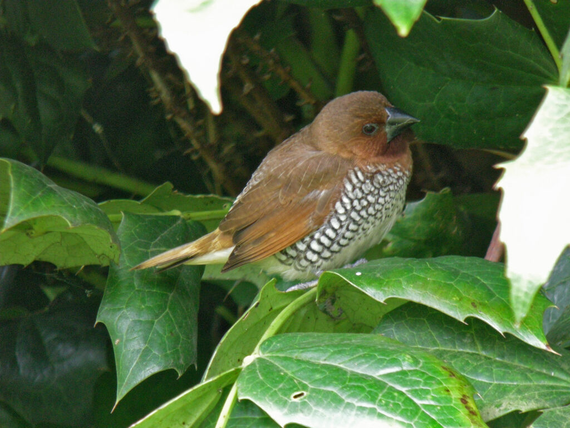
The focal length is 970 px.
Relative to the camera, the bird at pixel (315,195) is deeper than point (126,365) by 66 mm.
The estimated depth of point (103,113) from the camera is 377 mm.
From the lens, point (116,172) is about 372 mm away.
